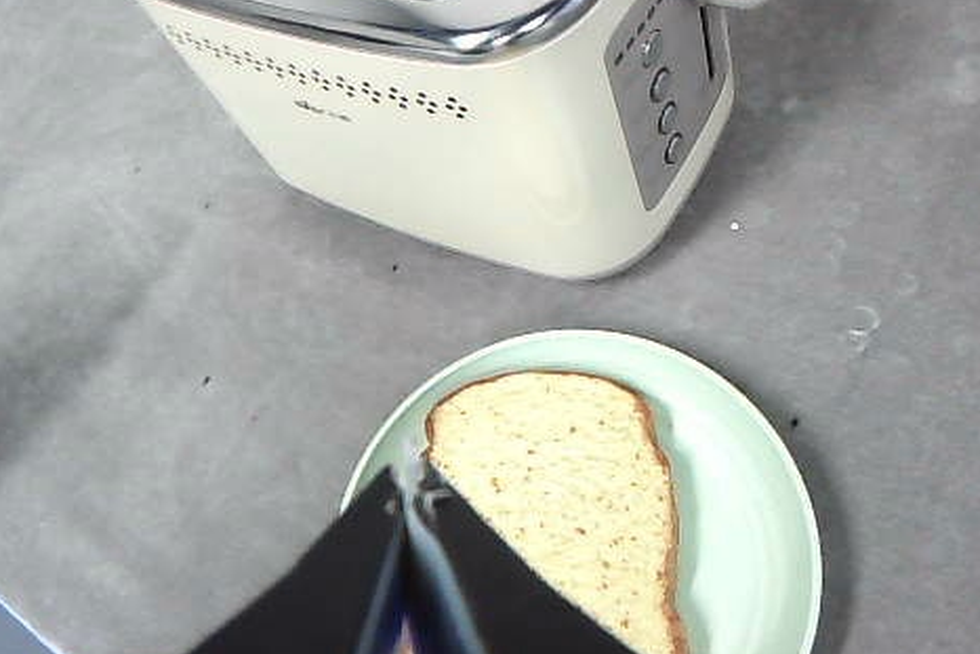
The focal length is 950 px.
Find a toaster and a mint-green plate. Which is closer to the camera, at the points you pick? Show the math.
Toaster: pixel (480, 57), depth: about 32.8 cm
Mint-green plate: pixel (751, 560), depth: about 37.9 cm
Compare the depths: 32.8 < 37.9
Closer: toaster
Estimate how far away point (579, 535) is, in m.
0.391
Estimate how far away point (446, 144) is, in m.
0.385
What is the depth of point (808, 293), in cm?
42.9
